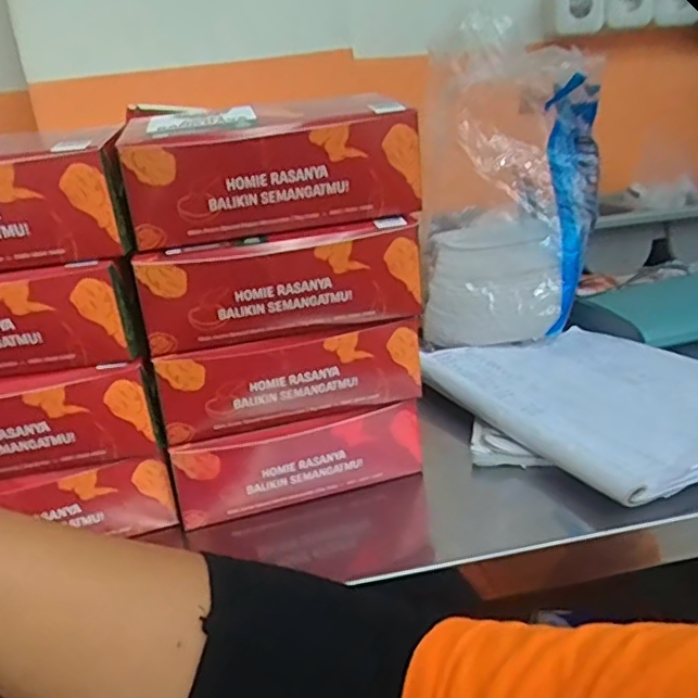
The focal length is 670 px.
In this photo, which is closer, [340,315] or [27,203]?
[27,203]

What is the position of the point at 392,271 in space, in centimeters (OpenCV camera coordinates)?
(2.7, -4.7, 41.5)

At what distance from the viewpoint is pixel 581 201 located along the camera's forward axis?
67.2cm

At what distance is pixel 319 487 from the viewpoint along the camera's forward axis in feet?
1.519

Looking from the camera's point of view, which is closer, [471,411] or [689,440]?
[689,440]

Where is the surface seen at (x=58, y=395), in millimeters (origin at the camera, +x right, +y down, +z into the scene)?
(-169, 27, 390)

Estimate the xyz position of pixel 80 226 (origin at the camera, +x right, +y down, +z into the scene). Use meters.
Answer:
(-0.147, -0.067, 0.367)

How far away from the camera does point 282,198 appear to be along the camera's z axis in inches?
15.38

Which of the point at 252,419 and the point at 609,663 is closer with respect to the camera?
the point at 609,663

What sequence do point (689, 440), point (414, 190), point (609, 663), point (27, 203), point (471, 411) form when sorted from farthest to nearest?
point (471, 411)
point (689, 440)
point (414, 190)
point (27, 203)
point (609, 663)

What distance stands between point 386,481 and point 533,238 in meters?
0.314

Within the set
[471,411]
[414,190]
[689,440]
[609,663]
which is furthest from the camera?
[471,411]

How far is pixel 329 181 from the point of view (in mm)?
389

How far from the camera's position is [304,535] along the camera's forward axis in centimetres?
46.8

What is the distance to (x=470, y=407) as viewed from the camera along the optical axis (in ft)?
1.801

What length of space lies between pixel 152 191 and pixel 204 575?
20.6 cm

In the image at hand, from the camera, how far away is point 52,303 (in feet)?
1.236

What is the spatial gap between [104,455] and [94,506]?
38mm

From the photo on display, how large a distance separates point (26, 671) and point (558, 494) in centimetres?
32.3

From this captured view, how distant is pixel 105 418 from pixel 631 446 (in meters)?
0.343

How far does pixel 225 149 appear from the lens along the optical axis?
362mm

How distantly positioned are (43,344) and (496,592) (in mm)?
316

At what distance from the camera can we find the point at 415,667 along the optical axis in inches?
11.96
